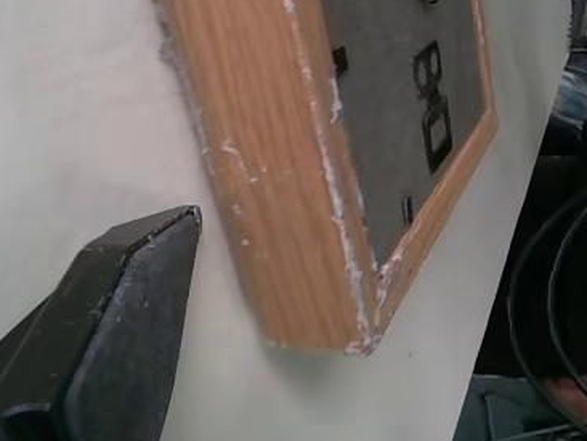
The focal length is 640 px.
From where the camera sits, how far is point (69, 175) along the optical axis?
0.094 m

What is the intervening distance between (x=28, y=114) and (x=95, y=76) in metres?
0.013

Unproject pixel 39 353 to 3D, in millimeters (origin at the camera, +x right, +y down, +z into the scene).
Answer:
(-26, 14, 69)

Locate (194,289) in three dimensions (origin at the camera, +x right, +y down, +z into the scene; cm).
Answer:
(-1.7, 1.2, 11.7)

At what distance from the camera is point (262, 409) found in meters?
0.133

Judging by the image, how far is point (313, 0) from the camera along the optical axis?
0.105 m

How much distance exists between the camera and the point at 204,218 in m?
0.118

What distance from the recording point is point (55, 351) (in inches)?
2.69

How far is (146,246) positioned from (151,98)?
3.3 centimetres

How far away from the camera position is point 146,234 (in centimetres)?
8.7

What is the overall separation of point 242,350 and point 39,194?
0.178 ft

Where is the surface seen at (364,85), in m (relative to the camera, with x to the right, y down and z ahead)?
(0.014, -0.027, 0.124)

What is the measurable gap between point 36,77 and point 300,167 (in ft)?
0.142

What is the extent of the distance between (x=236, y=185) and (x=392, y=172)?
0.038m

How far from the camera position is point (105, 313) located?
0.072 meters

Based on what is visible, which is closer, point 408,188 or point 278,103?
point 278,103

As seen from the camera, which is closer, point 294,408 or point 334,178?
point 334,178

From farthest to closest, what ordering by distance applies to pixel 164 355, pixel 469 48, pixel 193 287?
pixel 469 48, pixel 193 287, pixel 164 355

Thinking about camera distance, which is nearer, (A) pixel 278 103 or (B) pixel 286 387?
(A) pixel 278 103

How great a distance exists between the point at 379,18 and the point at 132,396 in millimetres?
93

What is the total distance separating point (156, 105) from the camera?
10.8 centimetres

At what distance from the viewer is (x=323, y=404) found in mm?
155

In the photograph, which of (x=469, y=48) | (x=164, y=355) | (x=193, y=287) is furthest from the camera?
(x=469, y=48)
